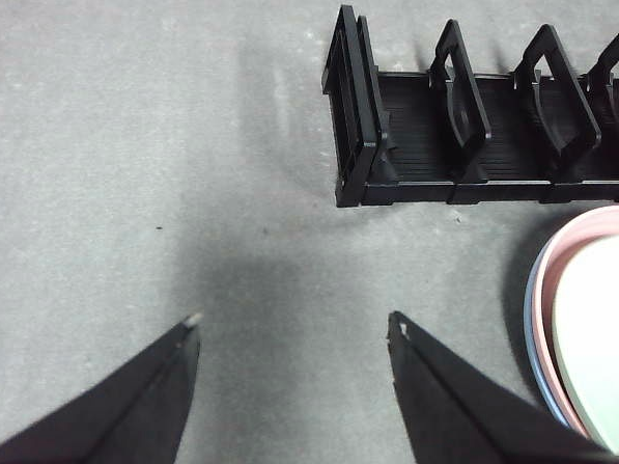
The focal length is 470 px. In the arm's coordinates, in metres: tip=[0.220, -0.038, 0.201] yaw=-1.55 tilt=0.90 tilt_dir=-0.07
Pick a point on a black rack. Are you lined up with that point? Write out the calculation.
Black rack: pixel (451, 134)
Going straight down, the gripper lands at: (266, 423)
Offset right in the picture ≈ 0.136 m
Offset up in the picture ≈ 0.201 m
Picture right, in the arm's axes = (cos(yaw), sin(yaw)) = (cos(-1.55), sin(-1.55)) = (0.021, -1.000)
Picture up, in the arm's axes = (-sin(yaw), cos(yaw)) = (1.000, 0.021)
Move = offset right × picture right + offset up × picture up = 0.136 × (0.021, -1.000) + 0.201 × (1.000, 0.021) = (0.204, -0.132) m
Target = tip + move = (0.220, -0.038) + (0.204, -0.132) = (0.424, -0.170) m
Length of the move = √(0.204² + (-0.132)²) = 0.243 m
Lined up (within 0.02 m)? 0.243 ≥ 0.02, so no
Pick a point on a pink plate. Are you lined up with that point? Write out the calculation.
Pink plate: pixel (599, 222)
Going straight down, the gripper lands at: (266, 423)
Offset right in the picture ≈ 0.232 m
Offset up in the picture ≈ 0.128 m
Picture right, in the arm's axes = (cos(yaw), sin(yaw)) = (cos(-1.55), sin(-1.55)) = (0.021, -1.000)
Picture up, in the arm's axes = (-sin(yaw), cos(yaw)) = (1.000, 0.021)
Move = offset right × picture right + offset up × picture up = 0.232 × (0.021, -1.000) + 0.128 × (1.000, 0.021) = (0.133, -0.229) m
Target = tip + move = (0.220, -0.038) + (0.133, -0.229) = (0.353, -0.267) m
Length of the move = √(0.133² + (-0.229)²) = 0.265 m
Lined up (within 0.02 m)? 0.265 ≥ 0.02, so no
